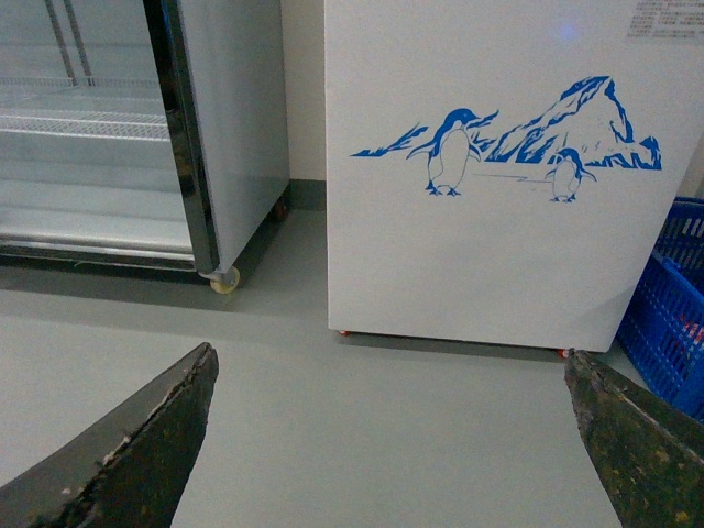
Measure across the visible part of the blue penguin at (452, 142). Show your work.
Physical size ≈ 11.8 cm
Opposite edges: (425, 187), (471, 112)
Apparent size = √((471 − 425)² + (187 − 112)²) = 88 px
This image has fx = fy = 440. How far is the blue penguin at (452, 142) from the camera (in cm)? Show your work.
Distance from the camera = focal length × physical size / apparent size = 440 × 11.8 / 88 = 59.0 cm
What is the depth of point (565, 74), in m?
0.556
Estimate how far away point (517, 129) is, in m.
0.595
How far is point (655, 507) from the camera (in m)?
0.074
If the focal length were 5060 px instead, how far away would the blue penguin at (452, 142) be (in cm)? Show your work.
Distance from the camera = focal length × physical size / apparent size = 5060 × 11.8 / 88 = 678.5 cm
